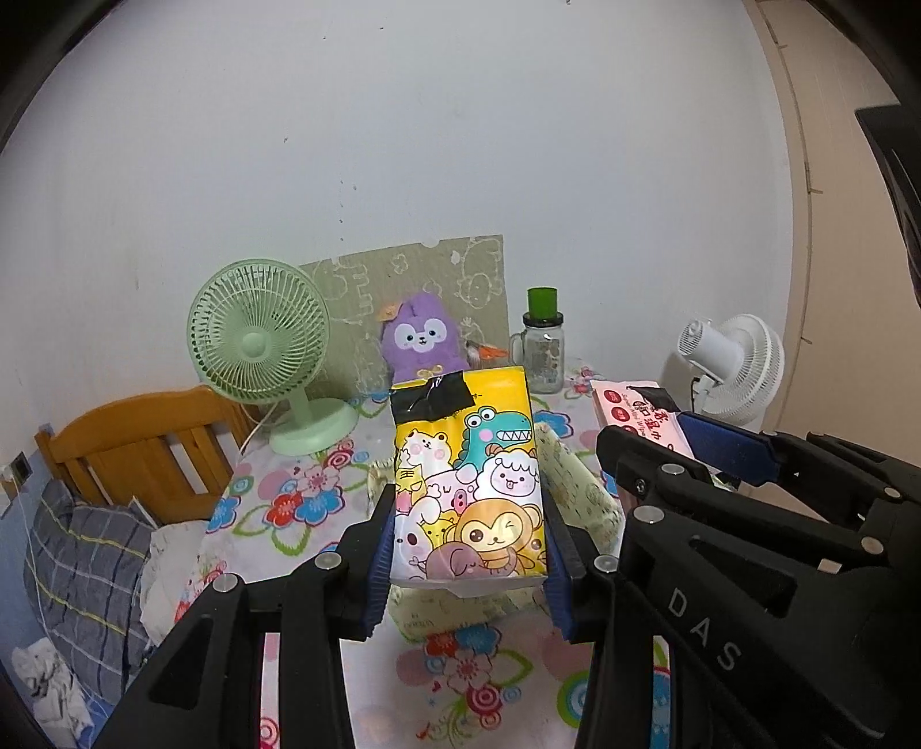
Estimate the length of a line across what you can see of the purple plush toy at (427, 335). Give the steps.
True size ≈ 14.0 cm
Edges: (381, 348), (457, 327)
Size in the image = √((457 − 381)² + (348 − 327)²) = 79 px
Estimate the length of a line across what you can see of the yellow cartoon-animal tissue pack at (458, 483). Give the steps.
True size ≈ 4.3 cm
Edges: (397, 488), (538, 478)
Size in the image = √((538 − 397)² + (488 − 478)²) = 141 px
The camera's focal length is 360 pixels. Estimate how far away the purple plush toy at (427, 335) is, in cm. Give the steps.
Distance = focal length × true size ÷ size in the image = 360 × 14.0 ÷ 79 = 63.8 cm
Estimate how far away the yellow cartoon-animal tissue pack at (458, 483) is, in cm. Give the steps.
Distance = focal length × true size ÷ size in the image = 360 × 4.3 ÷ 141 = 11.0 cm
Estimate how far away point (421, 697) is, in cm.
21.3
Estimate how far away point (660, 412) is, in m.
0.140
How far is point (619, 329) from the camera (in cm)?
77.0
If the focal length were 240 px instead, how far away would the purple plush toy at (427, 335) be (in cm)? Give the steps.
Distance = focal length × true size ÷ size in the image = 240 × 14.0 ÷ 79 = 42.5 cm
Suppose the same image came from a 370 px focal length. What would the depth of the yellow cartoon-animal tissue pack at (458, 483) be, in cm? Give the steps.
Distance = focal length × true size ÷ size in the image = 370 × 4.3 ÷ 141 = 11.3 cm
